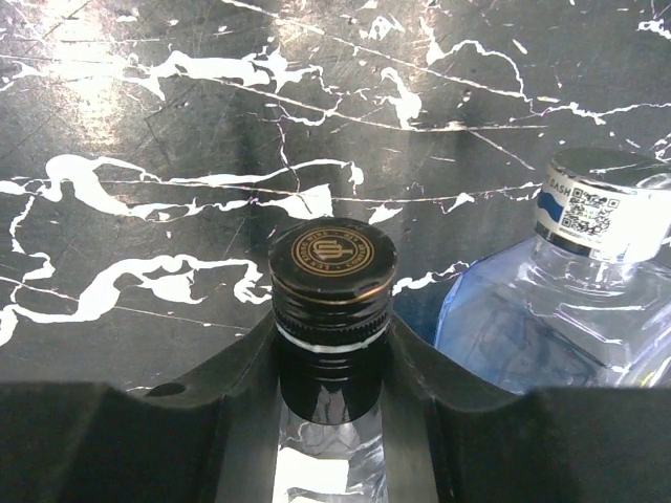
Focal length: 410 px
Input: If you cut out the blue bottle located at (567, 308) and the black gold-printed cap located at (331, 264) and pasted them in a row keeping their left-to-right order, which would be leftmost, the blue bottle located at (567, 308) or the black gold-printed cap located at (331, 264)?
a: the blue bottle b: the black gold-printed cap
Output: b
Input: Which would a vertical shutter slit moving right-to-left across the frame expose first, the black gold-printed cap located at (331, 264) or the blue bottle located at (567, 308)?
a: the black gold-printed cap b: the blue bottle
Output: b
